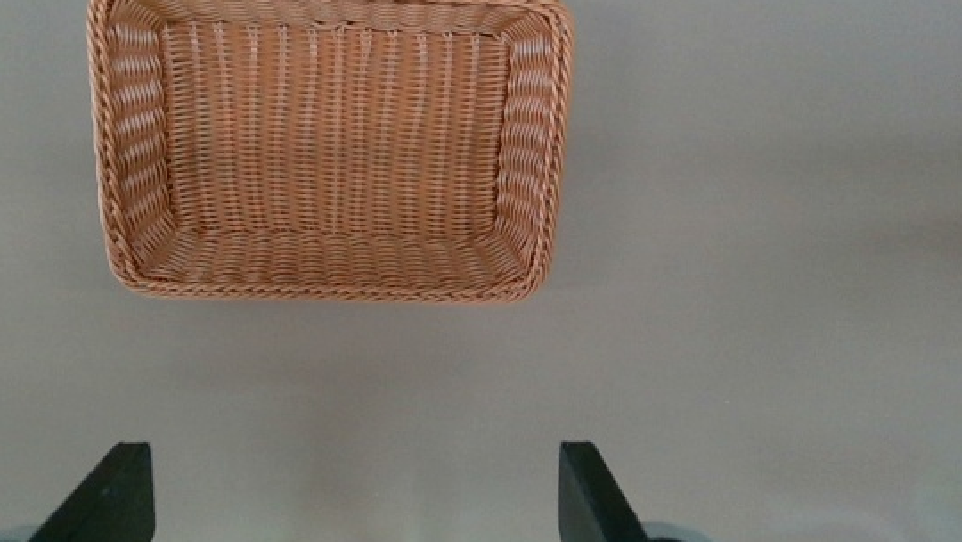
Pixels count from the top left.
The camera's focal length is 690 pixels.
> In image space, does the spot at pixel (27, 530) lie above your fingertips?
no
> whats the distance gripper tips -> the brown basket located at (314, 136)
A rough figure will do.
roughly 0.42 m
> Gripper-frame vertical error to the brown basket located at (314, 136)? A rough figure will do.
up by 0.08 m
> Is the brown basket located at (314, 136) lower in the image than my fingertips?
no
